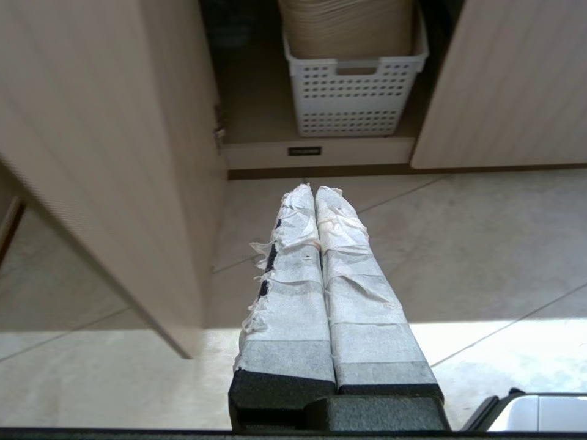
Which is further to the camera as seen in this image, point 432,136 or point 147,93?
point 432,136

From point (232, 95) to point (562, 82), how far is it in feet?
2.23

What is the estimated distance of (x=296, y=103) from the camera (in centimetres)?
82.2

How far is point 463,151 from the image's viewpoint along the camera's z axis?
0.84m

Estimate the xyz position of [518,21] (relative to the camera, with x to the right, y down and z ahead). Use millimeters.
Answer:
(333, -293, 599)

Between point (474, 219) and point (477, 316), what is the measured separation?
22.0 centimetres

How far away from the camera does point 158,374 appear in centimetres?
69.3

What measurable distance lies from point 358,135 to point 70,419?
78.0 centimetres

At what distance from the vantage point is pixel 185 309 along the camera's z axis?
0.61m

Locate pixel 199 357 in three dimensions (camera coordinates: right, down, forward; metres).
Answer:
(-0.171, 0.250, 0.714)

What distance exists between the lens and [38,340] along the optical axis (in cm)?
72.6

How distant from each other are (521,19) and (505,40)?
3.6 centimetres

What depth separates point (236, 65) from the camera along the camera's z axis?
1053mm

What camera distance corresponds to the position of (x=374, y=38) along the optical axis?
73.5 centimetres

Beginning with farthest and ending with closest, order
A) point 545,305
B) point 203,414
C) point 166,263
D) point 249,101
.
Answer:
1. point 249,101
2. point 545,305
3. point 203,414
4. point 166,263

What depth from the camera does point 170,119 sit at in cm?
52.3

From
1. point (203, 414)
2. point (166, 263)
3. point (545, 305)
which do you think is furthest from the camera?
point (545, 305)

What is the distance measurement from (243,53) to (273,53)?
85mm

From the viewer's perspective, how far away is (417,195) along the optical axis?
0.90 metres

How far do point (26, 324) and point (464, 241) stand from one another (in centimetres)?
88.9

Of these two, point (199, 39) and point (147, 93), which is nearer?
point (147, 93)

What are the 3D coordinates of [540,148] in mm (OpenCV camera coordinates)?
(514, -148, 841)
